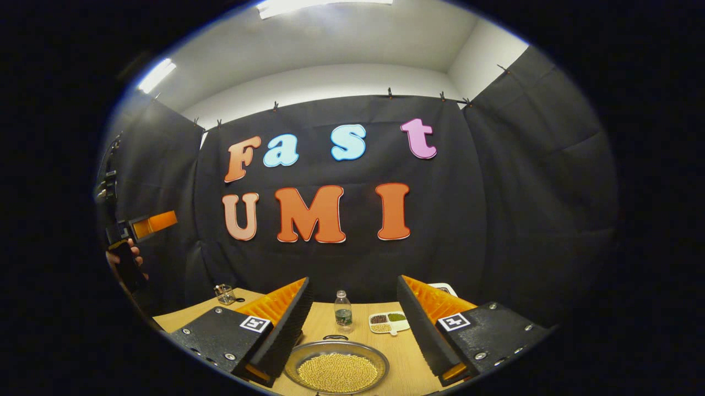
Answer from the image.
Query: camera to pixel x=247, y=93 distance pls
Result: Around 124.7 centimeters
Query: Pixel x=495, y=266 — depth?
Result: Around 59.4 centimeters
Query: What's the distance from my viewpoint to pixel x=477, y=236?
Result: Around 70.7 centimeters
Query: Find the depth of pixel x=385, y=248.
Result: Around 74.0 centimeters
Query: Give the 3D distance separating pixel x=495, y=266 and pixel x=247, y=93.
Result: Around 250.5 centimeters
